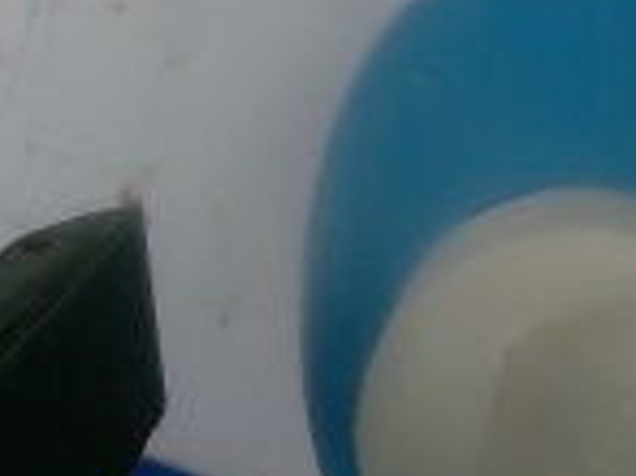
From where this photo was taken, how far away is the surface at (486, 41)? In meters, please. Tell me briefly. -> The camera is 0.085 m from the surface at (486, 41).
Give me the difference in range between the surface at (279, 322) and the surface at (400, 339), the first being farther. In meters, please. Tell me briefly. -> It's 0.206 m deeper.
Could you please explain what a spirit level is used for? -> It is used to check whether a surface is perfectly horizontal or vertical.
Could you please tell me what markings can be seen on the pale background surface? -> Small, faint dark specks
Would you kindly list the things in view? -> Dark gripper finger, blue rounded object with an off-white round part, pale surface, bit of blue at the bottom edge
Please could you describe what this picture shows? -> A blurry close-up shows a dark, pointed gripper finger on the left and a curved blue object with an off-white rounded area on the right, against a pale, speckled surface.
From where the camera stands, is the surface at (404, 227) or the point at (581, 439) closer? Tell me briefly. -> The point at (581, 439) is nearer.
